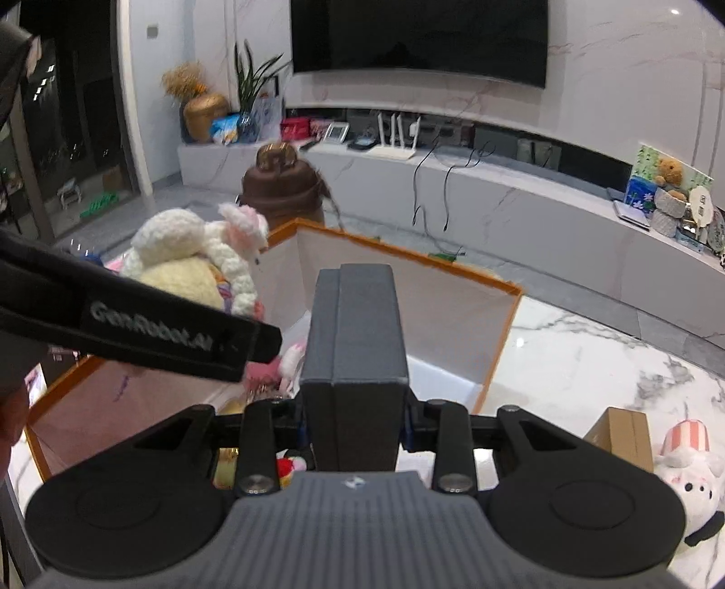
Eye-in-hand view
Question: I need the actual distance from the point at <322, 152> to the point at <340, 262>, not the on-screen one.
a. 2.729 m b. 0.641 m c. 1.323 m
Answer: c. 1.323 m

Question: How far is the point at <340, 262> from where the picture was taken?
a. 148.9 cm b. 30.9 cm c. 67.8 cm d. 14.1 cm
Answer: b. 30.9 cm

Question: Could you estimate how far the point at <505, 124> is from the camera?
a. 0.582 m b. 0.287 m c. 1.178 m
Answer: c. 1.178 m

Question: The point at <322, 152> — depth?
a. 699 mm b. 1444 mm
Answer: b. 1444 mm

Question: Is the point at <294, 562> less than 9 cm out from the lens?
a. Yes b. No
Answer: a. Yes

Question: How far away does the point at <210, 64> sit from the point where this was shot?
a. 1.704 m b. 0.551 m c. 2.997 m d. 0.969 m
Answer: a. 1.704 m

